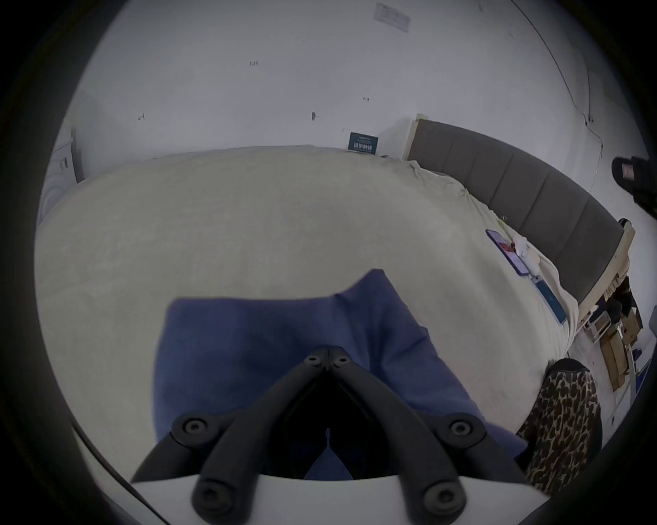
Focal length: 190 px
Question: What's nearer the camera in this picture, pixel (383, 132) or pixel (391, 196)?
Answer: pixel (391, 196)

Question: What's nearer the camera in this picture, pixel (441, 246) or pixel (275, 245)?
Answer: pixel (275, 245)

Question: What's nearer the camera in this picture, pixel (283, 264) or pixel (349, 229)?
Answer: pixel (283, 264)

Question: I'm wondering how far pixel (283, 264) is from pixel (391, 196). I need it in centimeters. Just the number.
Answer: 35.1

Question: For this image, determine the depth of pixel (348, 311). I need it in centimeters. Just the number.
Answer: 18.0

